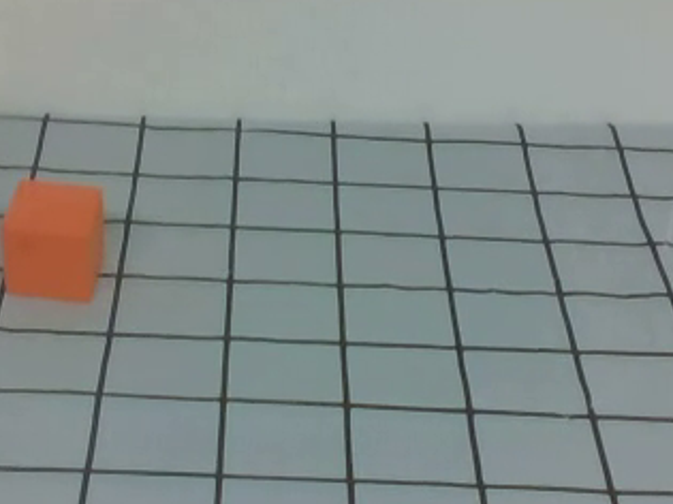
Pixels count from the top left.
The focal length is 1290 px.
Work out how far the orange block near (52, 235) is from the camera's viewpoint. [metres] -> Approximately 0.534 metres.
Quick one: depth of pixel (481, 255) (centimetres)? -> Approximately 60.8 centimetres.
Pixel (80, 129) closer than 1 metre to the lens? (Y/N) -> Y.
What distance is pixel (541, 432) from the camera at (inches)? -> Approximately 20.4 inches.
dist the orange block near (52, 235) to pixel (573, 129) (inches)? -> Approximately 12.0 inches.
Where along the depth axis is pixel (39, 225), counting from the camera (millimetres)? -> Approximately 536 millimetres.
